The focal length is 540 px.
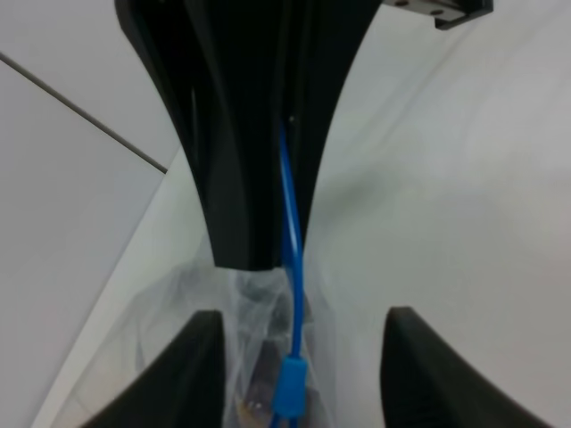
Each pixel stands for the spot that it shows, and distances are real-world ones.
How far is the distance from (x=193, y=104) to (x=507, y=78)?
22.3 cm

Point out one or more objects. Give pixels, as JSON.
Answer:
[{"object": "blue slider", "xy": [287, 392]}, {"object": "strip", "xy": [292, 242]}]

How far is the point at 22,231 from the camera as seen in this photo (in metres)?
0.530

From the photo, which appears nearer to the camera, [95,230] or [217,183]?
[217,183]

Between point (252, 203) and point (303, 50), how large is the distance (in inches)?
1.74

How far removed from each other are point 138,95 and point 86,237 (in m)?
0.179

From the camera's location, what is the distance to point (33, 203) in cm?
54.0

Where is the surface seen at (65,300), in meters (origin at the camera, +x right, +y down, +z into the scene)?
(-0.229, 0.085, 0.555)

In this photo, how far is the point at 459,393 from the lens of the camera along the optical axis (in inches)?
3.38

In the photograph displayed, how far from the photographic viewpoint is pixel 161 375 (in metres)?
0.090

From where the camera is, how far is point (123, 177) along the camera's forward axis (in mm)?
617

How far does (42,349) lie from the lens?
53.4 cm

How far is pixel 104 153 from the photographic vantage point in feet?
1.983

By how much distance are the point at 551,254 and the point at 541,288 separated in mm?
18

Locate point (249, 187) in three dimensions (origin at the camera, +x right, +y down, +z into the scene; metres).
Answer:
(-0.012, -0.008, 0.154)

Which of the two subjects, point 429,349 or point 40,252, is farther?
point 40,252

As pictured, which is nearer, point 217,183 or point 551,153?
point 217,183

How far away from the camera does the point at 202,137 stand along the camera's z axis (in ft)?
0.543
